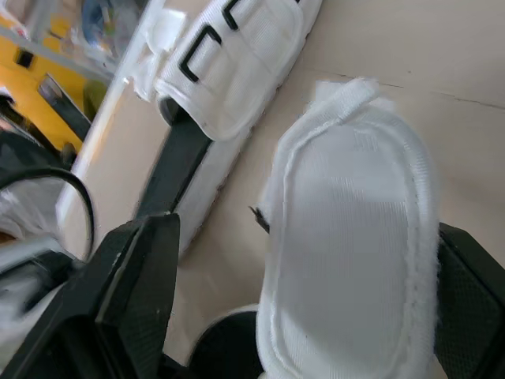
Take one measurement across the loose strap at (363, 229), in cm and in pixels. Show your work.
Actual size: about 4.8 cm
Edges: (269, 227), (438, 231)
Apparent size = sqrt((438 - 269)^2 + (231 - 227)^2) = 169 px
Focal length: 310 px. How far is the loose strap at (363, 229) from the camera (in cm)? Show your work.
Distance = focal length * actual size / apparent size = 310 * 4.8 / 169 = 8.8 cm
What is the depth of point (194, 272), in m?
0.241
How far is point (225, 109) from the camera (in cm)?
21.7
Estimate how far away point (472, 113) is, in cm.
13.0
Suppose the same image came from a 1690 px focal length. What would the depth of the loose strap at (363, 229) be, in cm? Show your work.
Distance = focal length * actual size / apparent size = 1690 * 4.8 / 169 = 48.0 cm
